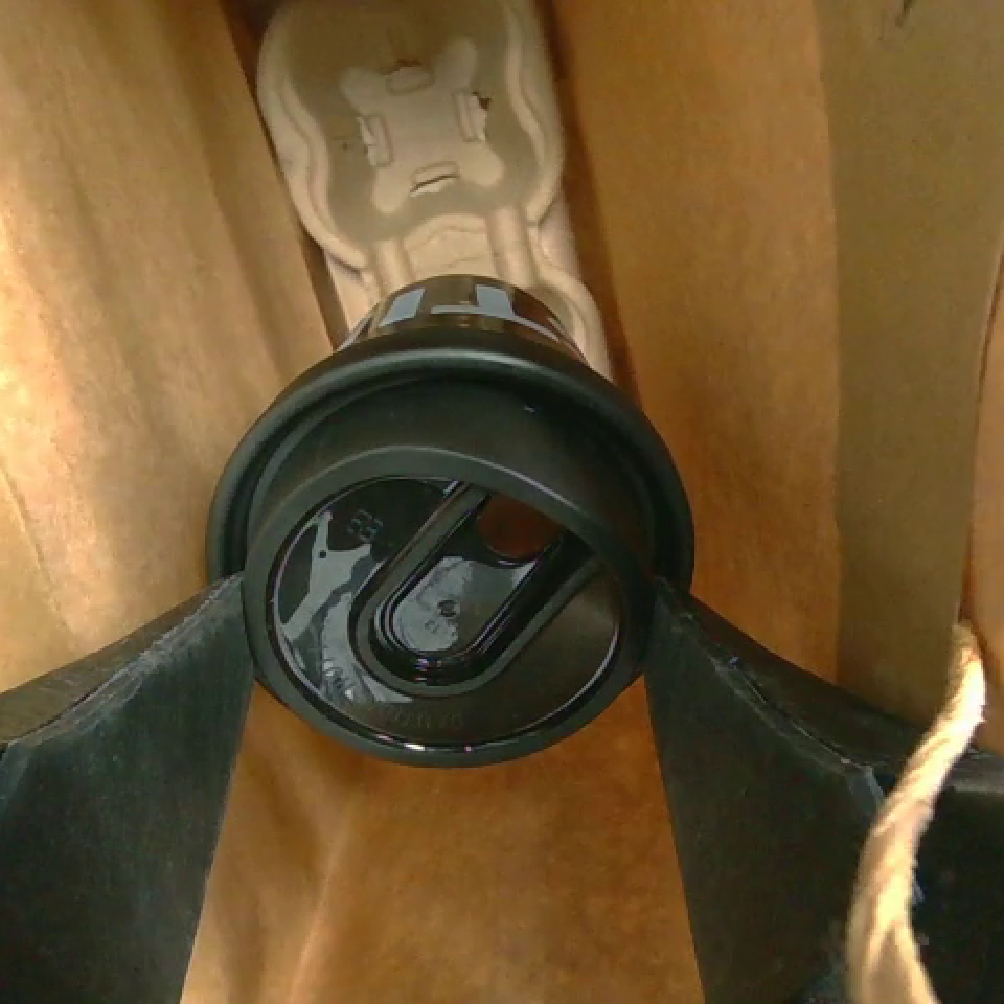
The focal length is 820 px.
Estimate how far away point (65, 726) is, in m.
0.08
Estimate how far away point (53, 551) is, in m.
0.13
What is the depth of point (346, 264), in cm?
27.9
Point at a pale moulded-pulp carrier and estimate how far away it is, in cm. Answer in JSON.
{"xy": [421, 147], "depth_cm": 26.3}
